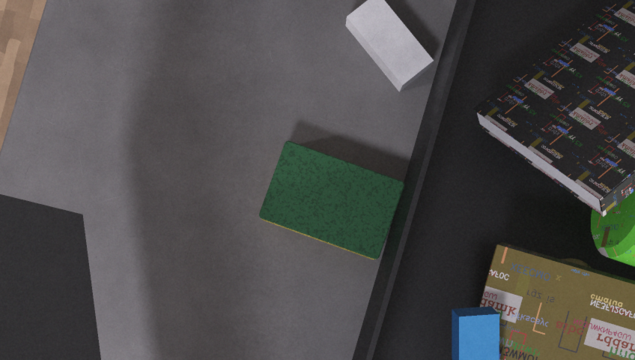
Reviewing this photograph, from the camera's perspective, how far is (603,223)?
2.745 feet

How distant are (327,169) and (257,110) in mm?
96

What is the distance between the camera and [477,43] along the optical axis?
0.951 meters

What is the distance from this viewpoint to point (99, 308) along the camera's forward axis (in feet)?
3.057

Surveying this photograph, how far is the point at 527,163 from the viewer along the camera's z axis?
3.087 ft

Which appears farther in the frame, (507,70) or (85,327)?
(507,70)

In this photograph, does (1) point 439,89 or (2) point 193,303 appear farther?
(2) point 193,303

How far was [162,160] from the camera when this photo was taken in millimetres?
944

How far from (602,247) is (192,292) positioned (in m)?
0.364

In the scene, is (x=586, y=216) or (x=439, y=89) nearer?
(x=439, y=89)

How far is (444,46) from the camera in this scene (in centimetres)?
93.3

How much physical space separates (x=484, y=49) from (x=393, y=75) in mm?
96

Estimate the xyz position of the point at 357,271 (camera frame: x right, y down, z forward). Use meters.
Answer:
(0.037, 0.083, 0.935)

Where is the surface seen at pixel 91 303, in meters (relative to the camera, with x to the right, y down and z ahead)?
(-0.177, 0.097, 0.802)

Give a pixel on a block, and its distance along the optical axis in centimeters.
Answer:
(389, 43), 91.9 centimeters

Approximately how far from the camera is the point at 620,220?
814 millimetres

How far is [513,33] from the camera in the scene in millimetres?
952

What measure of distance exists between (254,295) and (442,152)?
21.7cm
